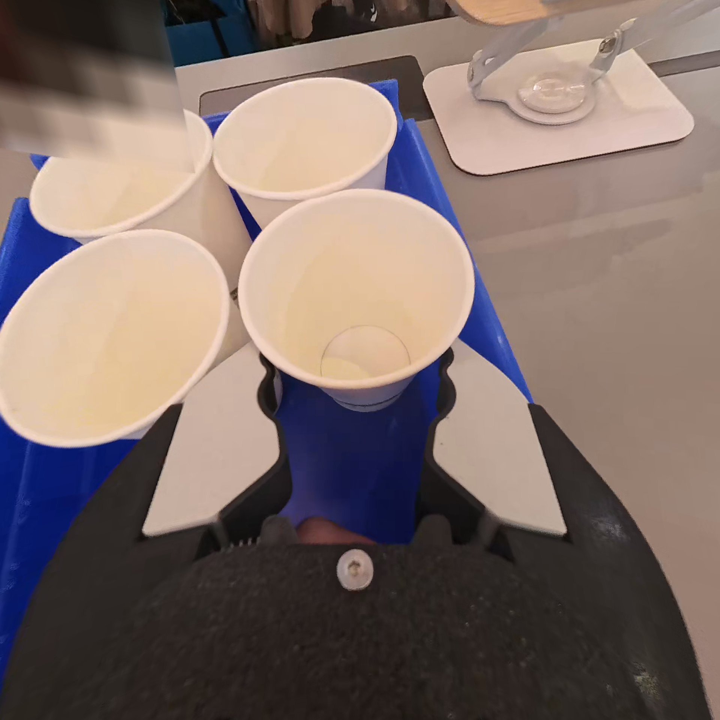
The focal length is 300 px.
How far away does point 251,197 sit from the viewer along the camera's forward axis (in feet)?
0.468

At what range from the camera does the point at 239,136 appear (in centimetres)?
16.0

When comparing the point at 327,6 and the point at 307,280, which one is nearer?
the point at 307,280

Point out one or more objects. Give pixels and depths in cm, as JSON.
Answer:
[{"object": "blue bin", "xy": [420, 171], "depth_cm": 15.1}]

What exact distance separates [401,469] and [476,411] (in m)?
0.120

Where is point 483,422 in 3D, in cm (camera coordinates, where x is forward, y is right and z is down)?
(8.2, 3.4, 1.7)

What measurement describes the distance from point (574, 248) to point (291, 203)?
0.759 ft

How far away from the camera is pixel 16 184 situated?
318 millimetres

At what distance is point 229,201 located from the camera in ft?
0.555

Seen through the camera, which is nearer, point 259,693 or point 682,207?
point 259,693

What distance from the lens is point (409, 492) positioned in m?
0.187

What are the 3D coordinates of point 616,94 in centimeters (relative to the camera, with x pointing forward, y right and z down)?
(30.0, 25.4, -26.4)

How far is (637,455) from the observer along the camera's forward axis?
0.188 metres

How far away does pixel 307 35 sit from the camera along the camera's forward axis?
1400 millimetres

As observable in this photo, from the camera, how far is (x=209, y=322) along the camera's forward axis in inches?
5.51

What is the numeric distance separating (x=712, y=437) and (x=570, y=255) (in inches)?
5.94

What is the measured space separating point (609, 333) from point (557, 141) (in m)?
0.197
